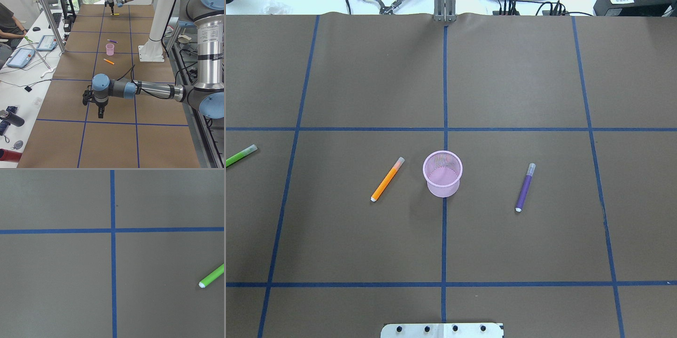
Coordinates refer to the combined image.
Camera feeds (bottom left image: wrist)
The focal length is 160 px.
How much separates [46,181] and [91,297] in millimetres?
298

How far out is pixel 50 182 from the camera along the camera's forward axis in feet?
1.272

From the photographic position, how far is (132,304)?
0.379 meters

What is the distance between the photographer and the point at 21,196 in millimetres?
387

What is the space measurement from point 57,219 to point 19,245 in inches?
4.28

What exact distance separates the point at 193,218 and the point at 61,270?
1.100ft

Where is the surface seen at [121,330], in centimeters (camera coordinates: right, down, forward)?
(2.2, 17.6, 37.7)

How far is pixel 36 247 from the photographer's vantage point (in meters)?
0.383

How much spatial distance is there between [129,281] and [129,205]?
7.14 inches

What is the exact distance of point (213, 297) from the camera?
1.244 feet

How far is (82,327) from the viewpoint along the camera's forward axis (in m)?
0.378

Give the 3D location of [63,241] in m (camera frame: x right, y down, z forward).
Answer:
(-0.114, -0.031, 0.383)

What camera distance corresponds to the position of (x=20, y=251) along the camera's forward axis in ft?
1.256

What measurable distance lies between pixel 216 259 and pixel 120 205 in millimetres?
261

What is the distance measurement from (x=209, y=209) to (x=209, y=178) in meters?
0.074

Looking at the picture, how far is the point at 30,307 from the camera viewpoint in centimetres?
37.9

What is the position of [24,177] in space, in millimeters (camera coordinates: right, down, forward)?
(-209, -185, 388)

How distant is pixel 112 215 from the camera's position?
385 mm
